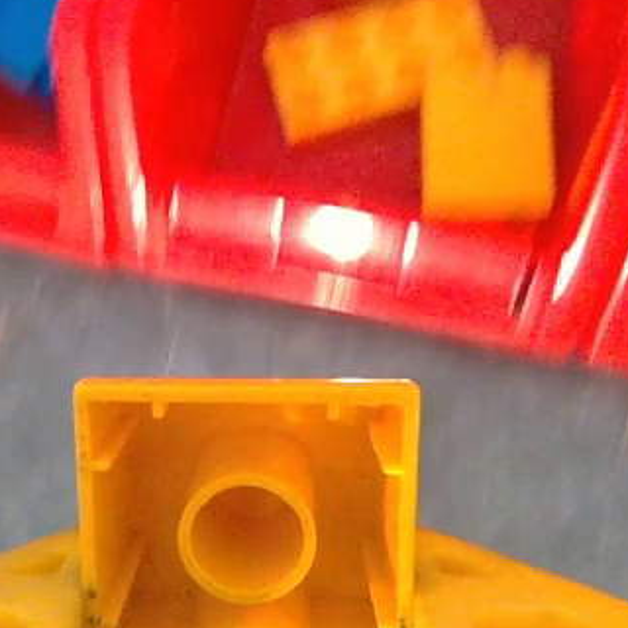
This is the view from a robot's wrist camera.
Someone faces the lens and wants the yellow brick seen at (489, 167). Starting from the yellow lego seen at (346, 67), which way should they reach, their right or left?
Left.
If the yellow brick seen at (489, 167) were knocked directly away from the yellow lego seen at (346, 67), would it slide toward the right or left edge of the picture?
Right.
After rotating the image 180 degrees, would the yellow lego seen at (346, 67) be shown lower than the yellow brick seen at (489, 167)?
Yes.
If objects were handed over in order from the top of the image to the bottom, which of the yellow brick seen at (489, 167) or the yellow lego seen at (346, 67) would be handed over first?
The yellow lego.
